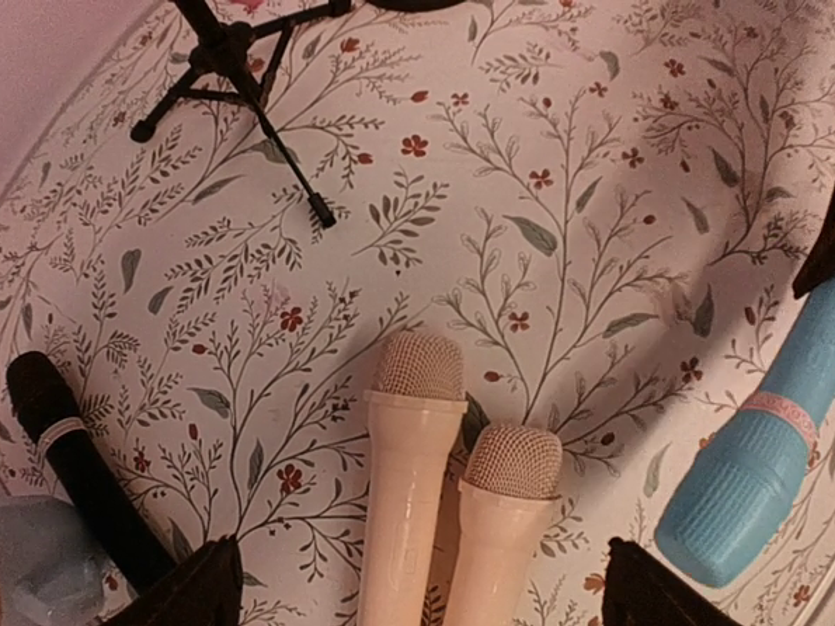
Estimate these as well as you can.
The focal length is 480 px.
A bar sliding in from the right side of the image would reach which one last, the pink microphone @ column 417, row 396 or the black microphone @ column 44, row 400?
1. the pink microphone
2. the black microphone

2

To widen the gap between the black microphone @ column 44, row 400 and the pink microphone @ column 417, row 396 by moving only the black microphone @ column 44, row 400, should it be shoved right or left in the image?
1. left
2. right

1

